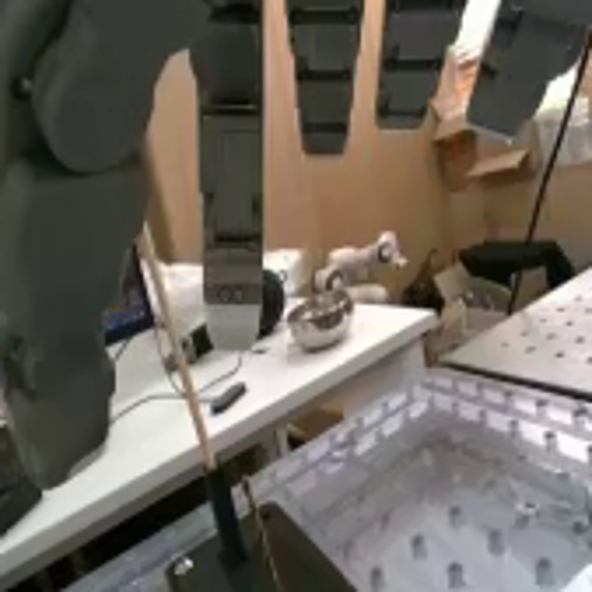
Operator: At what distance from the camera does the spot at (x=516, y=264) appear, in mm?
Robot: 2220
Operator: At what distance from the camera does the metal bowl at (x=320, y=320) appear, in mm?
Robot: 779
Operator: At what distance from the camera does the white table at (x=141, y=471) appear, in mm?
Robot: 593
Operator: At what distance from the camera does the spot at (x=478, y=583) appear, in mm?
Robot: 201
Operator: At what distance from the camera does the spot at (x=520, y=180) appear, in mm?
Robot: 2846
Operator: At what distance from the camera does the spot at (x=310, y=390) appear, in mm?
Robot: 681
